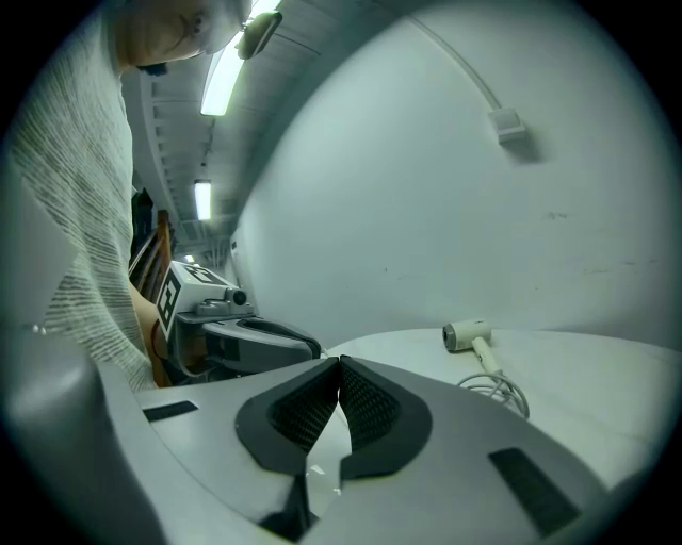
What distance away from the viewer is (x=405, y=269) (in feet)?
1.880

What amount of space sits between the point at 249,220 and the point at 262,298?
103.8 centimetres

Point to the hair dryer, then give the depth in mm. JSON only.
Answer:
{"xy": [465, 334], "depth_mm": 326}

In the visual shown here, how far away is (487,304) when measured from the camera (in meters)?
0.383

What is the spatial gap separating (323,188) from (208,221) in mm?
2929

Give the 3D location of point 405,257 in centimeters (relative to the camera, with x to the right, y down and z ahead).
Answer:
(23.1, -6.6, 56.3)

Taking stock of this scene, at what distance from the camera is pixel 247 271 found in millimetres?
2305

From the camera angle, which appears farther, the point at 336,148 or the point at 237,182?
the point at 237,182

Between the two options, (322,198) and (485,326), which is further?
(322,198)

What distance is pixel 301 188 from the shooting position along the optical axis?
959 mm

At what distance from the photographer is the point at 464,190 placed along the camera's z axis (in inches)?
14.81

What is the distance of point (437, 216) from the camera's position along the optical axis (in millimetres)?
453

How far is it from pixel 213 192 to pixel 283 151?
1772 mm

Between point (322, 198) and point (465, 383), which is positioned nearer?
point (465, 383)

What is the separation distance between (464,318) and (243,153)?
2.467 metres

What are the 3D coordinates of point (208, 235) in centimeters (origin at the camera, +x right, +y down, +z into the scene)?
(-293.5, -86.5, 287.5)

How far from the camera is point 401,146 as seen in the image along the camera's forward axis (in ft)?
1.555

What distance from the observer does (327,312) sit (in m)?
0.977
